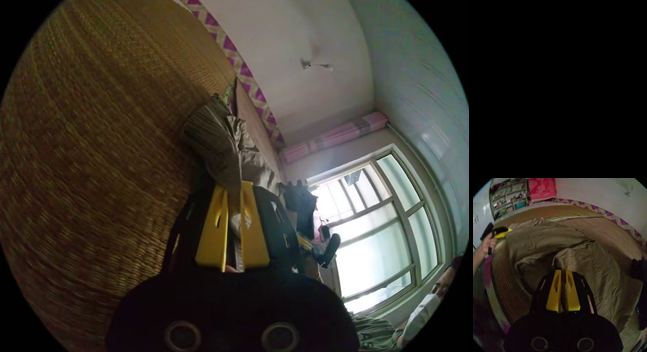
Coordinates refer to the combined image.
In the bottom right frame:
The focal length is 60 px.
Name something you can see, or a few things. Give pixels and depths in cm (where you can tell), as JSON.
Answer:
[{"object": "khaki pants", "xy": [595, 267]}, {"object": "woven mat", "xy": [509, 286], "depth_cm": 21.3}]

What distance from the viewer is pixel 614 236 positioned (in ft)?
1.84

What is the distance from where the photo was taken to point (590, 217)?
2.758 ft

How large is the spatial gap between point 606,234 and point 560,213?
675mm

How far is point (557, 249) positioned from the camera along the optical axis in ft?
1.01

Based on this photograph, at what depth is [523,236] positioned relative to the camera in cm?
35.6

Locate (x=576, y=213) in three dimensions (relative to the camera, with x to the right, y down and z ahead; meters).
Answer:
(0.260, -0.843, 0.852)

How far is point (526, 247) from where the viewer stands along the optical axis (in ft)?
1.03

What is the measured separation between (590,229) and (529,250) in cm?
56.0

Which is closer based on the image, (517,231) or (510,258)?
(510,258)

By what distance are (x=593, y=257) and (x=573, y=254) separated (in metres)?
0.11

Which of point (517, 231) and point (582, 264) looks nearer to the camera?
point (582, 264)

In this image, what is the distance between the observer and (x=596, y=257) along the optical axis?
0.990 feet

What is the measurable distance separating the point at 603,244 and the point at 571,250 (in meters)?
0.30

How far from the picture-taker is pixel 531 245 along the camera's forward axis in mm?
322

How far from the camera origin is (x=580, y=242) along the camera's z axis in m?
0.35

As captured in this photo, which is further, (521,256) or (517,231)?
(517,231)

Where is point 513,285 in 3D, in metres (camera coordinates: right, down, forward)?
(-0.192, 0.080, 0.218)
